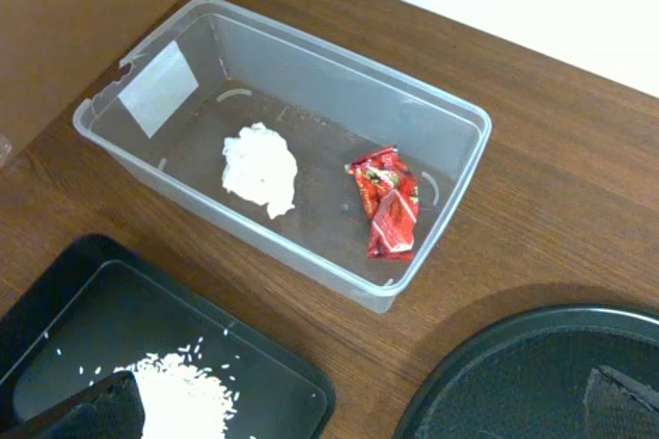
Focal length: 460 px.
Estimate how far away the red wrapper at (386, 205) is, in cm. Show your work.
Actual size: about 5.2 cm
Edge pixels: (364, 211), (416, 198)
Size in the image = sqrt((416 - 364)^2 + (211 - 198)^2) = 54 px
Distance from the camera = focal length * actual size / size in the image = 460 * 5.2 / 54 = 44.3 cm
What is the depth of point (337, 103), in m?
0.47
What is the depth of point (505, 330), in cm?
38.7
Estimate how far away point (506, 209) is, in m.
0.45
